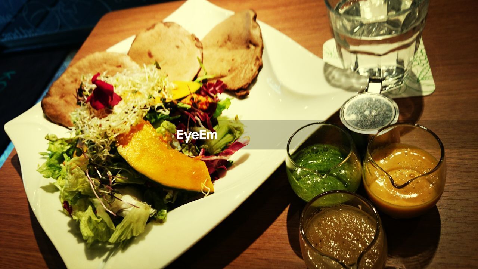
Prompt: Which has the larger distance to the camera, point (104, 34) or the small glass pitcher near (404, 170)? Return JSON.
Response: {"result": "point (104, 34)"}

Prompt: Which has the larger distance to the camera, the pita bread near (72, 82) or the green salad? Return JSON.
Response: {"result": "pita bread"}

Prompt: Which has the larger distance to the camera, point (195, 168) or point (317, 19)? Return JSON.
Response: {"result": "point (317, 19)"}

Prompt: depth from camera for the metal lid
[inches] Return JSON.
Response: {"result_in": 15.0}

